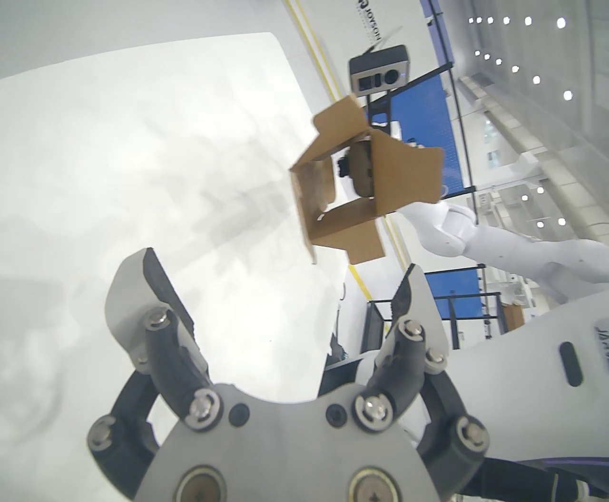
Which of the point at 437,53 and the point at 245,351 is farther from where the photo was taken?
the point at 437,53

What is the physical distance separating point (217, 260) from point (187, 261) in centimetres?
4.4

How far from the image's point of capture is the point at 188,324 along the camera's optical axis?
9.5cm

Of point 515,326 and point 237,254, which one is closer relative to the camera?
point 237,254

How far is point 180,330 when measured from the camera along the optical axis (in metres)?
0.083

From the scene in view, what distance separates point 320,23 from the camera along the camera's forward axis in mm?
2204

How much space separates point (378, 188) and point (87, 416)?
0.307 metres

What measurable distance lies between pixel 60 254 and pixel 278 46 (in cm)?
64.3

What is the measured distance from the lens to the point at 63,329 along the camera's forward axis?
6.54 inches

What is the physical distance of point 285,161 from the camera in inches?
18.87

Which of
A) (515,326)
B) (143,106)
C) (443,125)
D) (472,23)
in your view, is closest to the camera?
(143,106)

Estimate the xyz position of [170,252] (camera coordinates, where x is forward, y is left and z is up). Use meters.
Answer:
(0.252, 0.135, 0.002)

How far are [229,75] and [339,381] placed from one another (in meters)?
0.826

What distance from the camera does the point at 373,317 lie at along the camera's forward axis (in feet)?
7.297

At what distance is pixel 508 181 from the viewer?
4385 mm

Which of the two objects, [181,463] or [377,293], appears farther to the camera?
[377,293]

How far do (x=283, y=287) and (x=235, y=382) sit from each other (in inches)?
6.77

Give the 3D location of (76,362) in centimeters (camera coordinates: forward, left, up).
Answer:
(16.8, 17.0, -8.5)

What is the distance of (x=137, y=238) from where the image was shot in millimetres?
226

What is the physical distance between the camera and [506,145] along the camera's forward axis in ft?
14.210

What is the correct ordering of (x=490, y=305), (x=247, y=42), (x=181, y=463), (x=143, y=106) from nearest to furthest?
(x=181, y=463) → (x=143, y=106) → (x=247, y=42) → (x=490, y=305)

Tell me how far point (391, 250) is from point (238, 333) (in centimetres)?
334.4

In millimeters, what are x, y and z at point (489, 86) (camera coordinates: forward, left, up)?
(4443, -4224, 3583)
